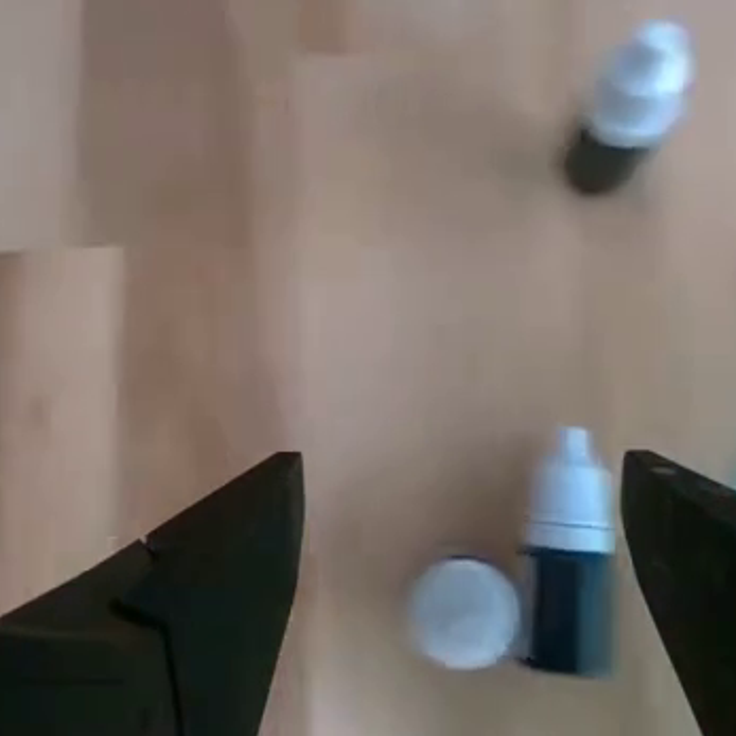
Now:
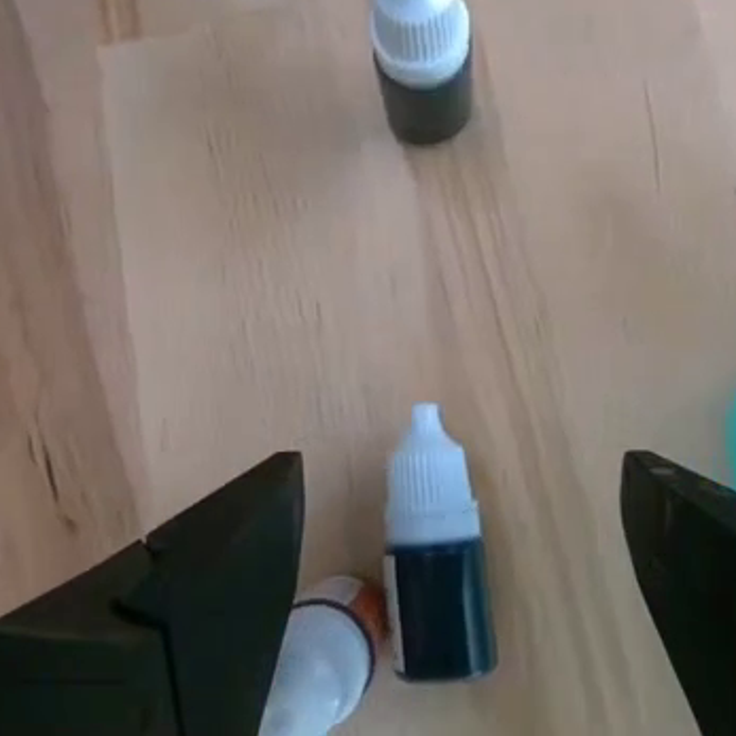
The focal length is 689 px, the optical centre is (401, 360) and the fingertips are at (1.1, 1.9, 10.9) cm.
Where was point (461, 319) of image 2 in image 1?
[607, 353]
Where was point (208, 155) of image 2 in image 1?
[392, 172]
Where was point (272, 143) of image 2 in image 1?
[452, 169]
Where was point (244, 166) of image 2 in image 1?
[425, 187]
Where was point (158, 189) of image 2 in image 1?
[342, 195]
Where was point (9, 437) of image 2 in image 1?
[175, 409]
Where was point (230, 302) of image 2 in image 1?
[398, 309]
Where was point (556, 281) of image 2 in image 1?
[694, 333]
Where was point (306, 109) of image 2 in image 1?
[486, 143]
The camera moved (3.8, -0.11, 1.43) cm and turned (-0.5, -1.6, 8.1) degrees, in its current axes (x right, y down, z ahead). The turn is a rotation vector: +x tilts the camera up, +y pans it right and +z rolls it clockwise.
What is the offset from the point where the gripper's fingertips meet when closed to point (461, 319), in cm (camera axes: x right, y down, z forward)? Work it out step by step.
Same point in image 1: (607, 353)
Lens distortion: small
With the camera's turn undone = (607, 353) rotated by (0.5, 1.6, -8.1) degrees = (625, 316)
Disparity in x = 625 - 461 = 164 px
Pixels from centre = 625 - 401 = 224 px
Depth = (focal length * move right - pixels from centre * move ahead) / disparity = (689 * 3.8 - 224 * 1.43) / 164 = (2618.2 - 320.32) / 164 = 2297.88 / 164 = 14.0 cm
Right of the camera = (x - centre x) * depth / focal length = (461 - 401) * 14.0 / 689 = 1.2 cm
Down from the camera = (y - centre y) * depth / focal length = (319 - 360) * 14.0 / 689 = -0.8 cm
Offset = (right, down, depth) - fingertips = (1.2, -0.8, 14.0) - (1.1, 1.9, 10.9) = (0.1, -2.7, 3.1) cm
Between the fingers? no
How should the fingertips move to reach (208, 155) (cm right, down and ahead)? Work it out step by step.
Same point in image 1: (392, 172)
Lens distortion: small
With the camera's turn undone = (392, 172) rotated by (0.5, 1.6, -8.1) degrees = (384, 167)
Disparity in x = 384 - 208 = 176 px
Pixels from centre = 384 - 401 = -17 px
Depth = (focal length * move right - pixels from centre * move ahead) / disparity = (689 * 3.8 - (-17) * 1.43) / 176 = (2618.2 - (-24.31)) / 176 = 2642.51 / 176 = 15.0 cm
Right of the camera = (x - centre x) * depth / focal length = (208 - 401) * 15.0 / 689 = -4.2 cm
Down from the camera = (y - centre y) * depth / focal length = (155 - 360) * 15.0 / 689 = -4.5 cm
Offset = (right, down, depth) - fingertips = (-4.2, -4.5, 15.0) - (1.1, 1.9, 10.9) = (-5.3, -6.4, 4.1) cm
Between the fingers? no
